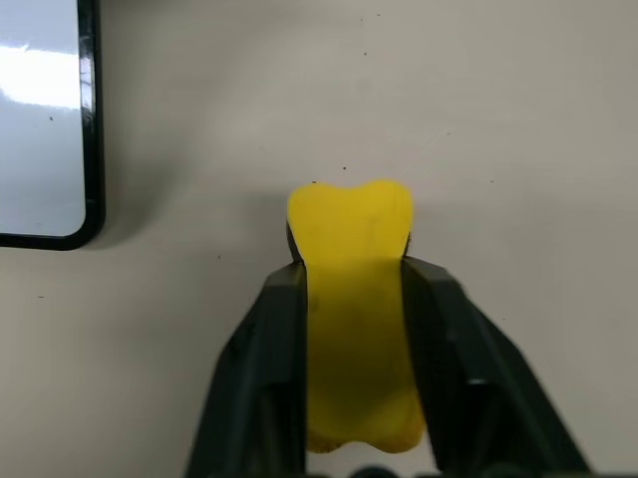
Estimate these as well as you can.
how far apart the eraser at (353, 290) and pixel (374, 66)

9.3cm.

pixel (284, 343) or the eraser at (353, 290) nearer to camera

Pixel (284, 343).

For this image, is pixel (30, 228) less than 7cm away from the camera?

No.

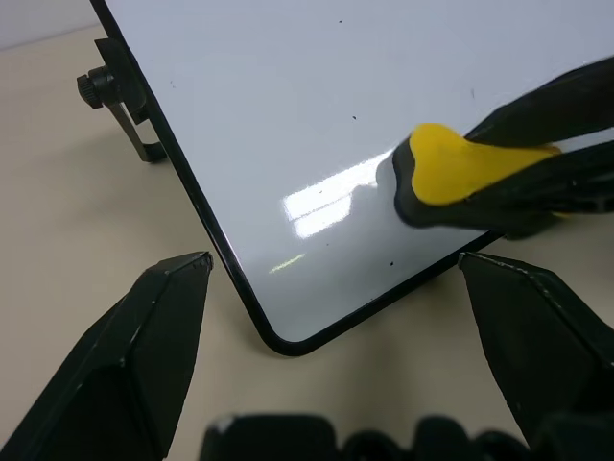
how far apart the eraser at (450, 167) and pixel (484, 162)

1.4cm.

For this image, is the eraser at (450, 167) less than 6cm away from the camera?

No.

